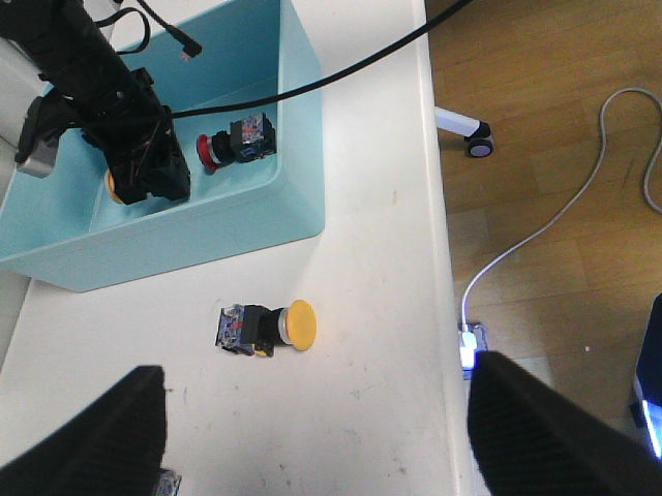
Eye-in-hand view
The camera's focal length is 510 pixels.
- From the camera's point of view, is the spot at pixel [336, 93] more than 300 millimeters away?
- yes
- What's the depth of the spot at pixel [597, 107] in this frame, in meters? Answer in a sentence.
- The camera is separated from the spot at pixel [597, 107] by 1.300 meters.
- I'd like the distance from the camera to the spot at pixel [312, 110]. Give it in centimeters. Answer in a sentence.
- In this image, the depth of the spot at pixel [312, 110] is roughly 48.4 centimeters.
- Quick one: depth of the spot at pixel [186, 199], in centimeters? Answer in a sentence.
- The spot at pixel [186, 199] appears at a camera distance of 54.3 centimeters.
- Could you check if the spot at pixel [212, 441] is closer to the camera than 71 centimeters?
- yes
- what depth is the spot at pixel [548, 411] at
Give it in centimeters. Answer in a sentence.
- The spot at pixel [548, 411] has a depth from the camera of 8.0 centimeters.
